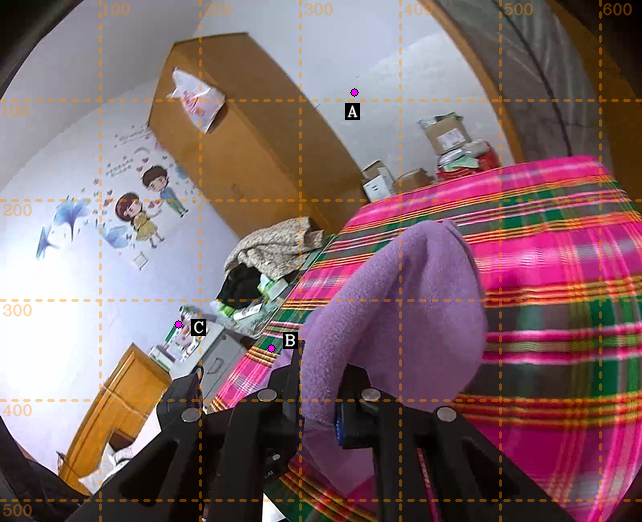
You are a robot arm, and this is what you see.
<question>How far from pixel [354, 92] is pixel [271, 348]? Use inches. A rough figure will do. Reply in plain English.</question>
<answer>My estimate is 55 inches.</answer>
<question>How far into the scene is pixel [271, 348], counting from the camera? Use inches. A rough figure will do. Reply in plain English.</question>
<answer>I'd say 19 inches.</answer>
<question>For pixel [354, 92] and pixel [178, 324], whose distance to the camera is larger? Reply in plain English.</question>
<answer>I'd go with pixel [178, 324].</answer>
